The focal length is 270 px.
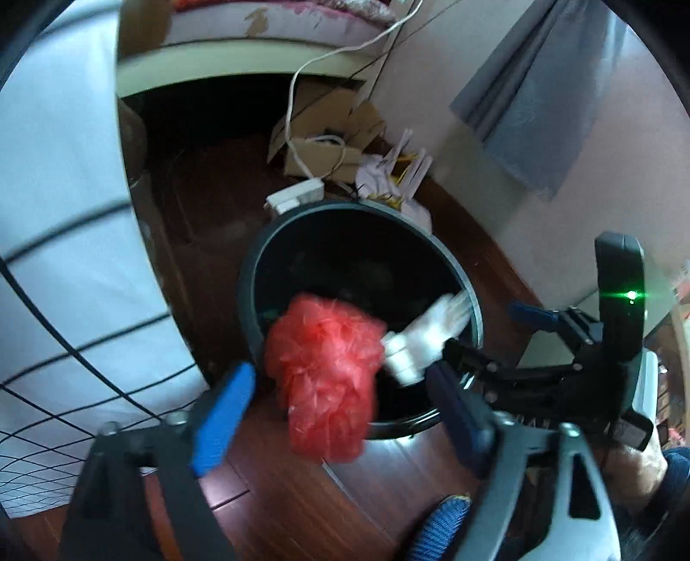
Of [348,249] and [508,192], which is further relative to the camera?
[508,192]

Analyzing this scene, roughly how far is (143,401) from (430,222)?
2.394 ft

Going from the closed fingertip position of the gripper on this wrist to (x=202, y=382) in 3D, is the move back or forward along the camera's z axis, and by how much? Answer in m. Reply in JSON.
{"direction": "back", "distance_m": 0.019}

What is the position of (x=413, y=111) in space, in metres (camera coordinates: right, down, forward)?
(0.239, -0.573, 0.662)

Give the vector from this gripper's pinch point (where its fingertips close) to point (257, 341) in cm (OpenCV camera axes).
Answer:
(-5.5, -0.2, 4.5)

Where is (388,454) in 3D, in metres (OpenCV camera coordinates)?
(0.086, 0.270, 0.379)

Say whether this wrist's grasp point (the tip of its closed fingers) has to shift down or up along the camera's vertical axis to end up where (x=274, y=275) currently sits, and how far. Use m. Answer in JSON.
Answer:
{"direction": "up", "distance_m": 0.055}

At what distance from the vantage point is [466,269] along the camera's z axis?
0.662 metres

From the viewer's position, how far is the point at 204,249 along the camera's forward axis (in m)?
0.477

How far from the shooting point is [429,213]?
69.8 centimetres

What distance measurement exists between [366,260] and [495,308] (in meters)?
0.485

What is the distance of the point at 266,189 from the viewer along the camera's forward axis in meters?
0.609

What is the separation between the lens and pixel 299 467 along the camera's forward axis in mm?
334

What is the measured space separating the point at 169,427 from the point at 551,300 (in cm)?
84.7

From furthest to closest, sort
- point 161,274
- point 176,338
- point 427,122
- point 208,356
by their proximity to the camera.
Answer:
point 427,122
point 208,356
point 161,274
point 176,338

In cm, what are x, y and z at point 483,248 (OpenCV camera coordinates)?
(43.3, -13.3, 68.9)

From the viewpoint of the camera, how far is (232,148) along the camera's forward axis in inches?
26.35

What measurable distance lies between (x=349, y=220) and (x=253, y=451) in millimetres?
348

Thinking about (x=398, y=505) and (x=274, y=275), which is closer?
(x=274, y=275)

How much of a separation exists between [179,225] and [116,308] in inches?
21.36

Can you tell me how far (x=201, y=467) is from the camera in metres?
0.055

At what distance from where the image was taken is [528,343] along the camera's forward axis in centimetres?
60.0

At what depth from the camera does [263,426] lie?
35.3 cm

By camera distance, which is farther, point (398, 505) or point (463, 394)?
point (398, 505)

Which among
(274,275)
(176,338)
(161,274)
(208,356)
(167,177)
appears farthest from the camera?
(167,177)

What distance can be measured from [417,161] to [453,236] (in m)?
0.247

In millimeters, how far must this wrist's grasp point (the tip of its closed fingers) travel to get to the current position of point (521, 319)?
184
